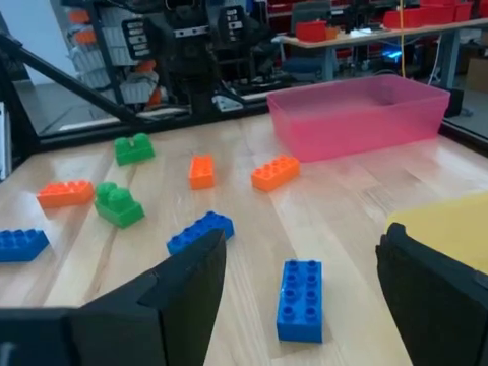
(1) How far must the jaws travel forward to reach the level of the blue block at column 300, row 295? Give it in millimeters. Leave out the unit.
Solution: 106
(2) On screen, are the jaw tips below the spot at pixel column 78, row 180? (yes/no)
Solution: Yes
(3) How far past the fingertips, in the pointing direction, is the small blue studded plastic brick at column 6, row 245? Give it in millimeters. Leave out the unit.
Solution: 201
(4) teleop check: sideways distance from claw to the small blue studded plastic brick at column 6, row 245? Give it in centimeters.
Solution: left by 28.5
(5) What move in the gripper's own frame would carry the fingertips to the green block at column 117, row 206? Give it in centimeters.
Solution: left by 18.2, down by 9.9 and forward by 24.6
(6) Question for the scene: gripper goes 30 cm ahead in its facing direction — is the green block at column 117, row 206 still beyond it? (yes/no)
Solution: No
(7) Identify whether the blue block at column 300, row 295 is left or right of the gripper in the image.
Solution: right
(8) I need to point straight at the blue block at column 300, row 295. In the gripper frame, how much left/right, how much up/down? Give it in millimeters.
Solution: right by 14 and down by 108
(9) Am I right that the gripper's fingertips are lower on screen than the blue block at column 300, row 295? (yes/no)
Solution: No
